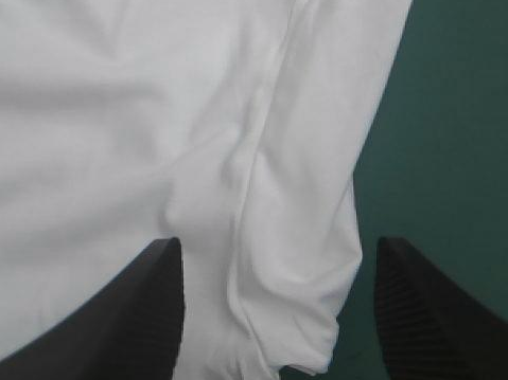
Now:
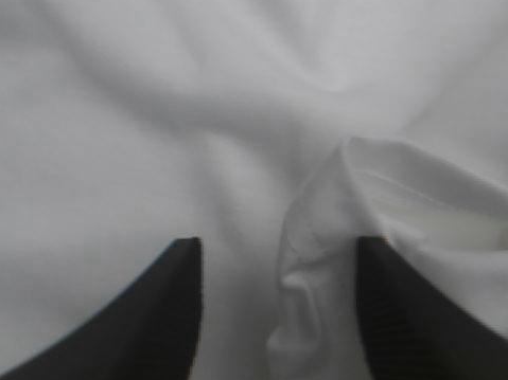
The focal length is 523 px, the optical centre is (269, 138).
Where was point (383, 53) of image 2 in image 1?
[170, 49]
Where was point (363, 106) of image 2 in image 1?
[161, 81]
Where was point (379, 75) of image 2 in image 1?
[169, 63]
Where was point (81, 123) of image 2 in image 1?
out of view
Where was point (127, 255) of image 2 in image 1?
[18, 193]
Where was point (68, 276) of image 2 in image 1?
out of view
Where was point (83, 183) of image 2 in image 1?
out of view
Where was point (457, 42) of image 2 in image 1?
[210, 40]
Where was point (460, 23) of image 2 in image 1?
[211, 30]
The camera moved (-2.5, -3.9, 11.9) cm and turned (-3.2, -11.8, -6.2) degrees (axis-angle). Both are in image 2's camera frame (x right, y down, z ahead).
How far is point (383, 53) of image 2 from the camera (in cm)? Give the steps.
Match in image 1: (170, 49)
Lens distortion: small
With the camera's turn undone = (170, 49) rotated by (3.2, 11.8, 6.2) degrees = (290, 16)
Parallax in x = 290 − 383 = -93 px
Pixels from centre = 290 − 269 = 21 px
Depth = (focal length × move right − pixels from centre × move ahead) ÷ parallax = (523 × (-2.5) − 21 × 11.9) ÷ (-93) = (-1307.5 − 249.9) ÷ (-93) = -1557.4 ÷ (-93) = 16.7 cm
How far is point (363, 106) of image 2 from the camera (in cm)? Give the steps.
Match in image 1: (161, 81)
Lens distortion: small
With the camera's turn undone = (161, 81) rotated by (3.2, 11.8, 6.2) degrees = (278, 47)
Parallax in x = 278 − 363 = -85 px
Pixels from centre = 278 − 269 = 9 px
Depth = (focal length × move right − pixels from centre × move ahead) ÷ parallax = (523 × (-2.5) − 9 × 11.9) ÷ (-85) = (-1307.5 − 107.1) ÷ (-85) = -1414.6 ÷ (-85) = 16.6 cm
